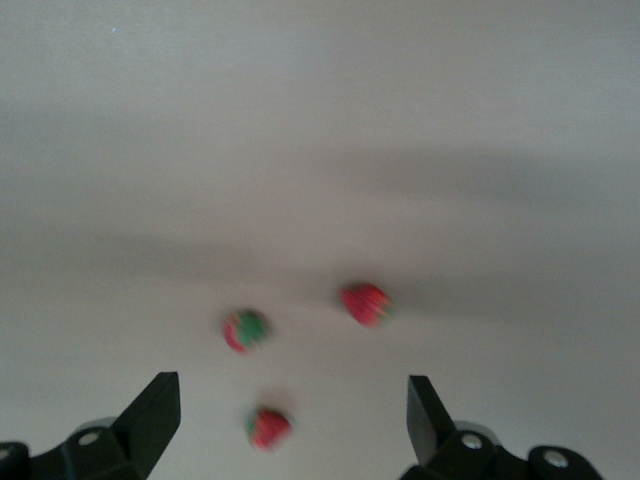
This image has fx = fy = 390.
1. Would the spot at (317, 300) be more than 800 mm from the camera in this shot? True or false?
false
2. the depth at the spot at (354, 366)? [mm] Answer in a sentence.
The spot at (354, 366) sits 341 mm from the camera.
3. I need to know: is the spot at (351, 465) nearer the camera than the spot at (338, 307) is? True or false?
false
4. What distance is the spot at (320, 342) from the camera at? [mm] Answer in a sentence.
The camera is separated from the spot at (320, 342) by 334 mm.
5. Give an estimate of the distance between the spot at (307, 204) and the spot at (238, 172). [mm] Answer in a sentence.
Taking depth into account, the spot at (307, 204) and the spot at (238, 172) are 56 mm apart.
